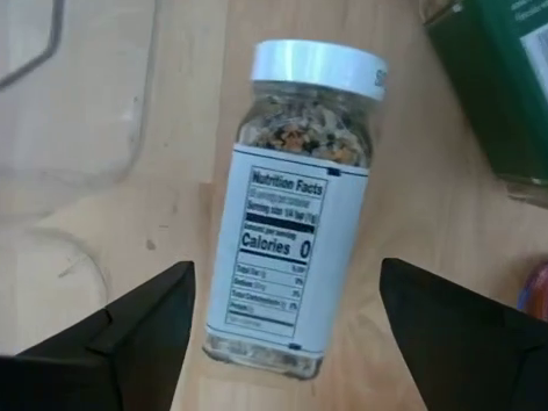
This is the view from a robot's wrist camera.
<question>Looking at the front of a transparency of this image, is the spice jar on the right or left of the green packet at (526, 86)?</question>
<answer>left</answer>
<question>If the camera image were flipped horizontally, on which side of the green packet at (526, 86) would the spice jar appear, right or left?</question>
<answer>right</answer>
